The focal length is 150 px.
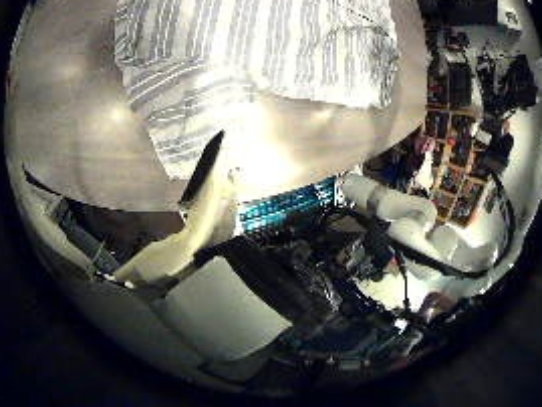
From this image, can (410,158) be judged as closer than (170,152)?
No

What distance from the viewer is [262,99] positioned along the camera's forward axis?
19.7cm

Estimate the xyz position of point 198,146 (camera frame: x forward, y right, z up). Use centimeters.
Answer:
(19.8, -10.5, 7.2)

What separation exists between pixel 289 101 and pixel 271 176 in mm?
141

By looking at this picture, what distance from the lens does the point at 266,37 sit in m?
0.126

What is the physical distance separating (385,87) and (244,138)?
409mm

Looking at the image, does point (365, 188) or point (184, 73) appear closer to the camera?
point (184, 73)

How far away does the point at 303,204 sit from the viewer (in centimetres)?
50.5

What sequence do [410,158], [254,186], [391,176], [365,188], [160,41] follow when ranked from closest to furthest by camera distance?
[160,41] → [254,186] → [365,188] → [410,158] → [391,176]

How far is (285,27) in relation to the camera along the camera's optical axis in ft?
0.390

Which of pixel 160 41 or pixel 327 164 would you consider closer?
pixel 160 41

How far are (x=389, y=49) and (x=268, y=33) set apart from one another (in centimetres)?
35.6

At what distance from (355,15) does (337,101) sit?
0.224 metres

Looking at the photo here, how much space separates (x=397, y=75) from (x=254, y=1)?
19.56 inches

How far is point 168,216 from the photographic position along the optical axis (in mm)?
1186

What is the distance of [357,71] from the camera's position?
0.208m

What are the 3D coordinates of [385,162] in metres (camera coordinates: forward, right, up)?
(1.960, 1.747, 0.439)

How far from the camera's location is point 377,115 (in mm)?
315

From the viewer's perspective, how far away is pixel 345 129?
0.966ft

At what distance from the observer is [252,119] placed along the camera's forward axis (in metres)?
0.212

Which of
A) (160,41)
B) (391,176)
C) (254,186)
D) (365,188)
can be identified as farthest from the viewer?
(391,176)

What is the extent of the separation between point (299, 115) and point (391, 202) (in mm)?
353

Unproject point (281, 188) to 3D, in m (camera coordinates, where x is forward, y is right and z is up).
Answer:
(0.315, 0.020, 0.029)
